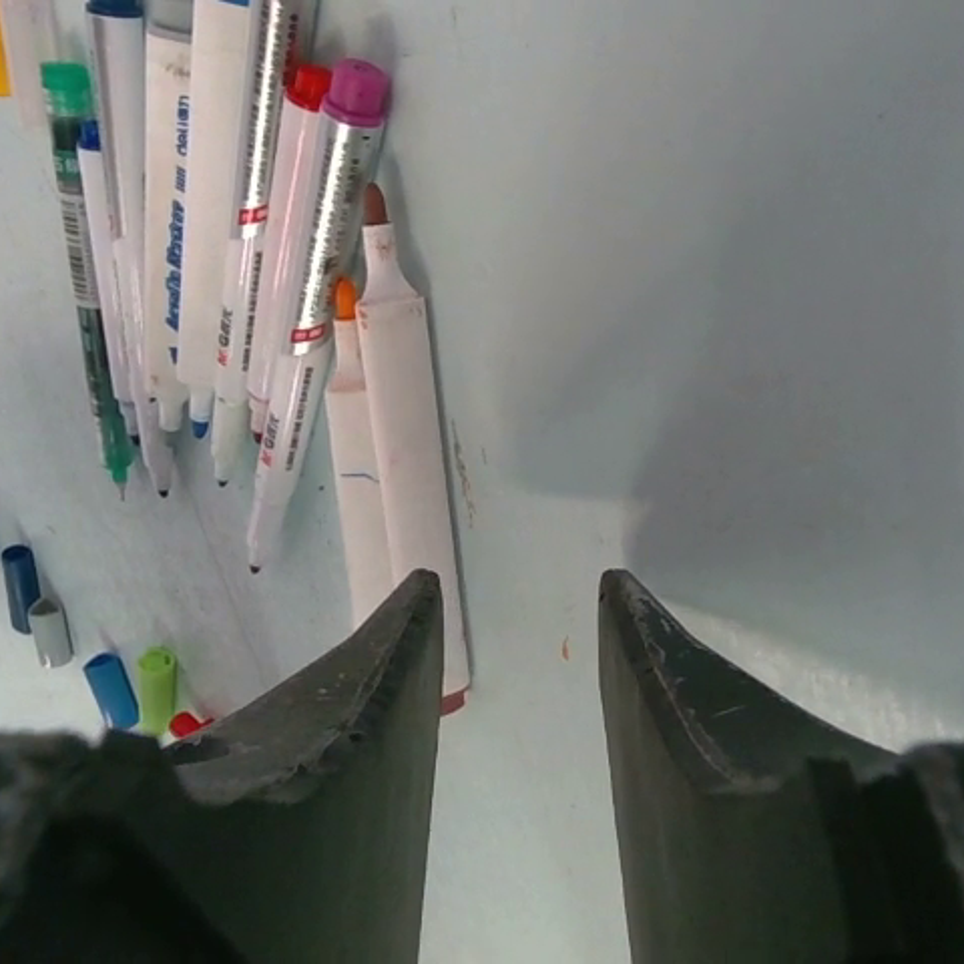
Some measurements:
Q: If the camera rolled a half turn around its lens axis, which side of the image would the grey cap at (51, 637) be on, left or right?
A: right
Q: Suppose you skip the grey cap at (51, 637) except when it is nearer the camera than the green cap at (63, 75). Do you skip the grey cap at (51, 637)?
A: yes
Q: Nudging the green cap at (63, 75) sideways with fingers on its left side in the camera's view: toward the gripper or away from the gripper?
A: toward the gripper
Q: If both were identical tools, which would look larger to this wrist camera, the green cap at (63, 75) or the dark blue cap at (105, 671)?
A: the green cap
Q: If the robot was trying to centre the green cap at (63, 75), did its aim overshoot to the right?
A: yes
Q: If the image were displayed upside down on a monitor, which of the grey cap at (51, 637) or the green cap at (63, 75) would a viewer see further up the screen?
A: the grey cap
